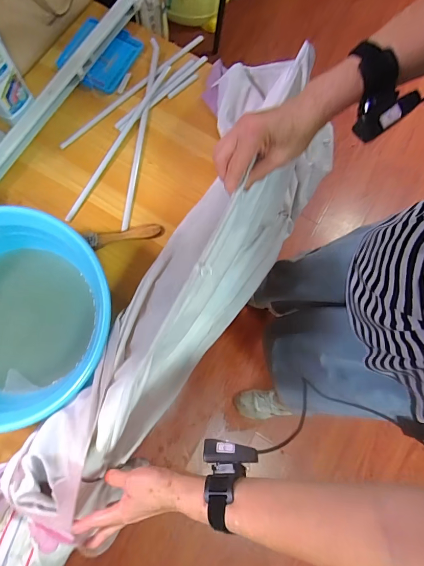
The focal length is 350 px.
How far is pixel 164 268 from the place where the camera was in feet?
1.792

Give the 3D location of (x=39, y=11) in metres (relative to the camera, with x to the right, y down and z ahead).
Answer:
(-0.353, -0.548, 0.666)

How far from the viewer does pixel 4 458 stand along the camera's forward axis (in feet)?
1.927

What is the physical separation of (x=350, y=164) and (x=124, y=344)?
133.5 cm

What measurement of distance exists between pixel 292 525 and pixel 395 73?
1.602ft

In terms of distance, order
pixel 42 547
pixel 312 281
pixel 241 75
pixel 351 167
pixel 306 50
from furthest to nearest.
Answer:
pixel 351 167 → pixel 312 281 → pixel 241 75 → pixel 42 547 → pixel 306 50

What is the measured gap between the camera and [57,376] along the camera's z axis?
620mm

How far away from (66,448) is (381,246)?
55.0 centimetres

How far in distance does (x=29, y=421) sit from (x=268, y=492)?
0.350 meters

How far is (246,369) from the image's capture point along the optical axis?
1.347 metres

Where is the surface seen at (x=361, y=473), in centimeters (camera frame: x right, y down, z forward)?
(51.7, 67.3, 129.2)

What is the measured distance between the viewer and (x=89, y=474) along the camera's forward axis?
0.507 metres

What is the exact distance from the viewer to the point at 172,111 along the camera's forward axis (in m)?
0.753

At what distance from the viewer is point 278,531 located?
362mm

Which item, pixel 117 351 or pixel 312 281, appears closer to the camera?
pixel 117 351

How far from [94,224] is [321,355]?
0.536 metres

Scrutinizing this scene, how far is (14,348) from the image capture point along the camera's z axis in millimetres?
602

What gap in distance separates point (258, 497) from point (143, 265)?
1.450ft

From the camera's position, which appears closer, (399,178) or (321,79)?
(321,79)

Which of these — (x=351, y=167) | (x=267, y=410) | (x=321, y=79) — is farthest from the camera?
(x=351, y=167)

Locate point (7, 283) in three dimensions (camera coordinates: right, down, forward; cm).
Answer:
(-38.5, 0.2, 60.7)

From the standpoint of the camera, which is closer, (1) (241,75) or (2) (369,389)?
(2) (369,389)

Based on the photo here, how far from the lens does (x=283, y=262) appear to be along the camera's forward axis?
907 mm
